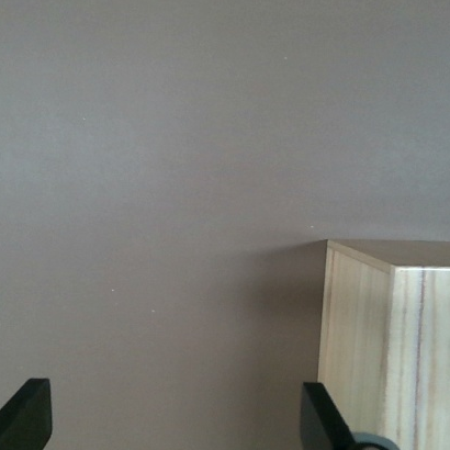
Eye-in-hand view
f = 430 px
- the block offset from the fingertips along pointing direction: 247 mm
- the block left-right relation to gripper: Right
